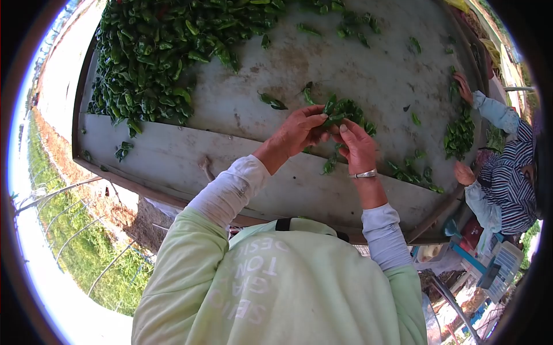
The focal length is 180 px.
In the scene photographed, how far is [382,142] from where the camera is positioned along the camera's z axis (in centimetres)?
44.1

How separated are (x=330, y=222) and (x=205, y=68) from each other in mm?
567

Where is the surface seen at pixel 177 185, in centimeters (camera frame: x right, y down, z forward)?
(-30.0, 3.7, 46.6)

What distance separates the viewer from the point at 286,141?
305 mm

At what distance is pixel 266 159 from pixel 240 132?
0.542 feet

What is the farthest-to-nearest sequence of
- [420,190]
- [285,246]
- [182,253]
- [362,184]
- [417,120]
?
[420,190], [417,120], [362,184], [285,246], [182,253]

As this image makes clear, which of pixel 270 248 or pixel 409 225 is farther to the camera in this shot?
pixel 409 225

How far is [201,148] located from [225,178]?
0.180 metres

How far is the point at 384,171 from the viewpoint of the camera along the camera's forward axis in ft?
1.522

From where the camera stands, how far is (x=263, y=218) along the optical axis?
482mm

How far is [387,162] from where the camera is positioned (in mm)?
452

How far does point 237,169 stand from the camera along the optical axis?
298mm

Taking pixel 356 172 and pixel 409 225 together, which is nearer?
pixel 356 172

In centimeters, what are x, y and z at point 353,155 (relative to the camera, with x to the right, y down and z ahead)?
(13.9, -3.4, 30.3)

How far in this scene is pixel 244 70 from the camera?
0.387 meters

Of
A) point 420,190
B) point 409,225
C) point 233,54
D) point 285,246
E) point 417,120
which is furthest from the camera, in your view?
point 409,225

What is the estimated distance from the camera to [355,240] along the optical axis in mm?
500

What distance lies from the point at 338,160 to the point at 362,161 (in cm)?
14.3

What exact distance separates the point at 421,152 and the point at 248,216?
0.587 meters

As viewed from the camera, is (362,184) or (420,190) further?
(420,190)

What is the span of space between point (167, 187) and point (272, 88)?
422 millimetres

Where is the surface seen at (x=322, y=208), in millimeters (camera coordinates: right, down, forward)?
(125, 98, 483)

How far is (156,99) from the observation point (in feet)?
1.195
